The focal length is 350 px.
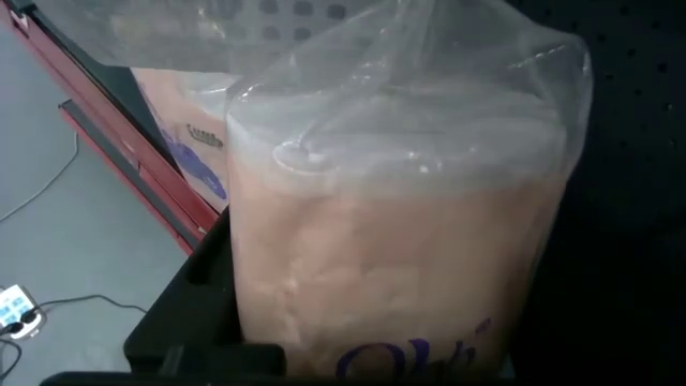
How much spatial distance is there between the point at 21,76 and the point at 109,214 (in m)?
0.912

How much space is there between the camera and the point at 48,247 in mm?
1326

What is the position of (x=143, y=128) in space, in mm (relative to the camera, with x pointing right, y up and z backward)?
(-256, 85, -466)

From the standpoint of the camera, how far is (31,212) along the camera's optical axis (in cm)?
137.5

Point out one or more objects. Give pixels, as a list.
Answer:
- pack (397, 237)

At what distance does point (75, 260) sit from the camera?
1.310 m

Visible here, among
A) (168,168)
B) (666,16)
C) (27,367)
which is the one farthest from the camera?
(27,367)

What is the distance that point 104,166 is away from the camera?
1.455 metres

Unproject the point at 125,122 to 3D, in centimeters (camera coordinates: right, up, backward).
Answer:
(-28.9, 9.5, -48.3)

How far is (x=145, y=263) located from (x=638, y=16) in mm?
1463

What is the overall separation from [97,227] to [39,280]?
246 millimetres

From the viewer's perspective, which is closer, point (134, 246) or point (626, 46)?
point (626, 46)

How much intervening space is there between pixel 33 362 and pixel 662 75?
167.5 cm

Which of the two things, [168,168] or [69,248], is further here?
[69,248]

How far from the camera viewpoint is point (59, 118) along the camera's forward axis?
1.538 meters

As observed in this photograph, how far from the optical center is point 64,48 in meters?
0.551

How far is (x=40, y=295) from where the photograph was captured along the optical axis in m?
1.260

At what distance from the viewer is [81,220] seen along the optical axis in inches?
53.87
